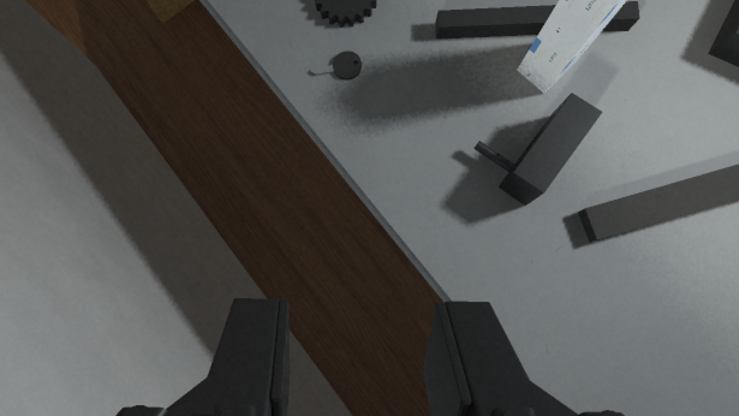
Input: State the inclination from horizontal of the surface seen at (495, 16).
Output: Approximately 0 deg.
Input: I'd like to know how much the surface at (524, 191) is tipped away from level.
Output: Approximately 90 deg.
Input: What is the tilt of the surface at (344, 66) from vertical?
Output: Approximately 90 deg.
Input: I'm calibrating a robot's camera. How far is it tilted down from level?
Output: Approximately 79 deg.
